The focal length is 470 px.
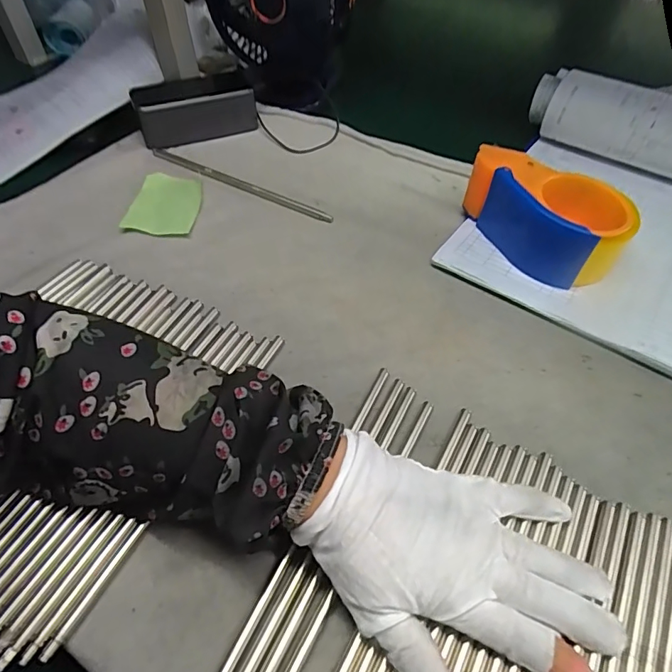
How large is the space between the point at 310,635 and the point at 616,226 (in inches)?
14.27

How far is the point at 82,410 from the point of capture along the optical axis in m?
0.218

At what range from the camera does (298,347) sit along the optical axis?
1.207ft

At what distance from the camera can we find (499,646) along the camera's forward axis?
22.8 centimetres

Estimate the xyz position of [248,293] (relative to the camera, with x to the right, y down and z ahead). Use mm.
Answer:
(-73, -36, 400)

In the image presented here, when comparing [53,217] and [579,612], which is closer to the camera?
[579,612]

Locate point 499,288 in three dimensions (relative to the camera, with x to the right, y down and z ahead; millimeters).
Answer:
(141, -41, 409)

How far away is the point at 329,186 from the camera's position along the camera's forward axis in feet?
1.741

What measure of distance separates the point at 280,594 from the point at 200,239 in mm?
312

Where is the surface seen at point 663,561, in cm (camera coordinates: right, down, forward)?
(18.5, 12.7, 26.8)

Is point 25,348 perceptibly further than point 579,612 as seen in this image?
No

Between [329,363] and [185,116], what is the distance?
356mm

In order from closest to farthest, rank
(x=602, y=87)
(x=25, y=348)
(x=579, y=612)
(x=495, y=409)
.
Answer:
(x=25, y=348) < (x=579, y=612) < (x=495, y=409) < (x=602, y=87)

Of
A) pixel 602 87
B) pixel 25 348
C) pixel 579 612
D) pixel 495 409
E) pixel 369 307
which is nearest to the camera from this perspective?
pixel 25 348

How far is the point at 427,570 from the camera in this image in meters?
0.231

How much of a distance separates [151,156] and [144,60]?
14.3 cm

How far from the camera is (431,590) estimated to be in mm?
229

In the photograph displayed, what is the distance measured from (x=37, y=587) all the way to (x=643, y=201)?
0.587 meters

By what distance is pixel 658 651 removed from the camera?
0.784ft

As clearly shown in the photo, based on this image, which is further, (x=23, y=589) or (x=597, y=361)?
(x=597, y=361)

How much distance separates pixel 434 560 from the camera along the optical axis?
0.233 meters

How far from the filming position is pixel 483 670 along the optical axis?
233 millimetres

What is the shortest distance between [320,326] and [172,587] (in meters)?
0.206
